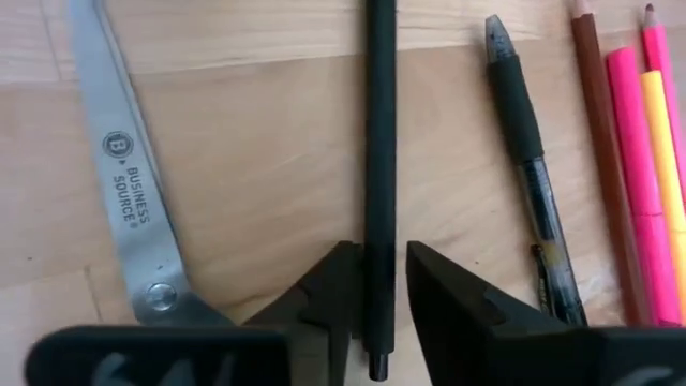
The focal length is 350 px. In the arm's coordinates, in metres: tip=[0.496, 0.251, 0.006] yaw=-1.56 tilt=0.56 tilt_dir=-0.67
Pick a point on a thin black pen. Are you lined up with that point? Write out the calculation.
Thin black pen: pixel (379, 161)
Going straight down, the gripper lands at: (377, 252)
Gap right in the image ≈ -0.008 m
Gap up in the image ≈ 0.026 m
Image right, in the arm's axes = (cos(yaw), sin(yaw)) = (cos(-1.56), sin(-1.56)) = (0.011, -1.000)
Image up, in the arm's axes = (-sin(yaw), cos(yaw)) = (1.000, 0.011)
Move = gap right × image right + gap up × image up = -0.008 × (0.011, -1.000) + 0.026 × (1.000, 0.011) = (0.026, 0.008) m
Goal = tip + move = (0.496, 0.251) + (0.026, 0.008) = (0.522, 0.259) m
Length of the move = √(0.026² + 0.008²) = 0.027 m
Lined up (within 0.02 m)? 0.027 ≥ 0.02, so no
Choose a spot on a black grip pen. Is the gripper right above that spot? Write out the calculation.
Black grip pen: pixel (527, 161)
Going straight down, the gripper lands at: (377, 252)
Gap right in the image ≈ 0.045 m
Gap up in the image ≈ 0.030 m
Image right, in the arm's axes = (cos(yaw), sin(yaw)) = (cos(-1.56), sin(-1.56)) = (0.011, -1.000)
Image up, in the arm's axes = (-sin(yaw), cos(yaw)) = (1.000, 0.011)
Move = gap right × image right + gap up × image up = 0.045 × (0.011, -1.000) + 0.030 × (1.000, 0.011) = (0.030, -0.045) m
Goal = tip + move = (0.496, 0.251) + (0.030, -0.045) = (0.526, 0.206) m
Length of the move = √(0.030² + (-0.045)²) = 0.054 m
Lined up (within 0.02 m)? 0.054 ≥ 0.02, so no
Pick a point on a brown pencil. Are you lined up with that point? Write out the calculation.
Brown pencil: pixel (598, 139)
Going straight down, the gripper lands at: (377, 252)
Gap right in the image ≈ 0.081 m
Gap up in the image ≈ 0.040 m
Image right, in the arm's axes = (cos(yaw), sin(yaw)) = (cos(-1.56), sin(-1.56)) = (0.011, -1.000)
Image up, in the arm's axes = (-sin(yaw), cos(yaw)) = (1.000, 0.011)
Move = gap right × image right + gap up × image up = 0.081 × (0.011, -1.000) + 0.040 × (1.000, 0.011) = (0.041, -0.081) m
Goal = tip + move = (0.496, 0.251) + (0.041, -0.081) = (0.537, 0.170) m
Length of the move = √(0.041² + (-0.081)²) = 0.091 m
Lined up (within 0.02 m)? 0.091 ≥ 0.02, so no
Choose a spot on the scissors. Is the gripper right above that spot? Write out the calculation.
Scissors: pixel (122, 193)
Going straight down, the gripper lands at: (377, 252)
Gap right in the image ≈ -0.067 m
Gap up in the image ≈ 0.016 m
Image right, in the arm's axes = (cos(yaw), sin(yaw)) = (cos(-1.56), sin(-1.56)) = (0.011, -1.000)
Image up, in the arm's axes = (-sin(yaw), cos(yaw)) = (1.000, 0.011)
Move = gap right × image right + gap up × image up = -0.067 × (0.011, -1.000) + 0.016 × (1.000, 0.011) = (0.015, 0.067) m
Goal = tip + move = (0.496, 0.251) + (0.015, 0.067) = (0.511, 0.318) m
Length of the move = √(0.015² + 0.067²) = 0.069 m
Lined up (within 0.02 m)? 0.069 ≥ 0.02, so no
